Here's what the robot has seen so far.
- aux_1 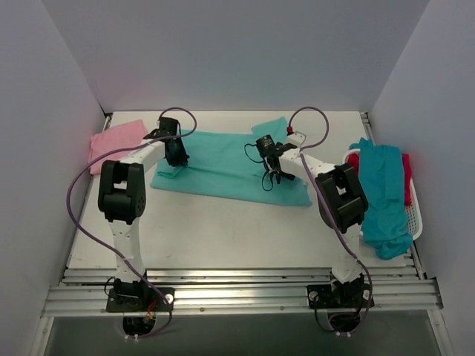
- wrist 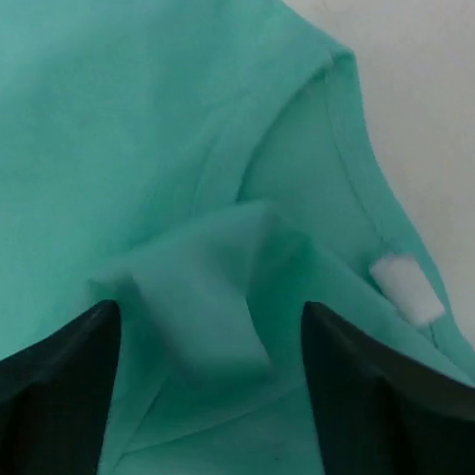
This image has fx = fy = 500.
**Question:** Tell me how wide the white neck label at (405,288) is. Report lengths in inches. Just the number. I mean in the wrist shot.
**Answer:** 0.6

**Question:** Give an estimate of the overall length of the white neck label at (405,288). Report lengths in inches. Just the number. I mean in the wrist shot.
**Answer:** 1.1

